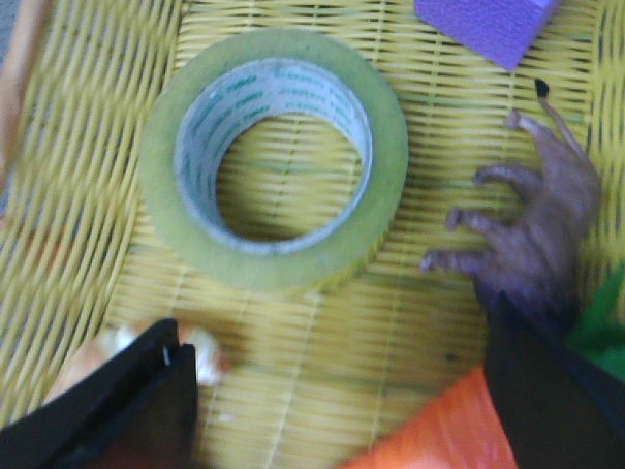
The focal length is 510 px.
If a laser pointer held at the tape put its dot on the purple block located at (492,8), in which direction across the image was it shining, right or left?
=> right
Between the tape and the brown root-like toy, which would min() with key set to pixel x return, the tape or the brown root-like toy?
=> the tape
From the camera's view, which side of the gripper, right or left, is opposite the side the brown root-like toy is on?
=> left
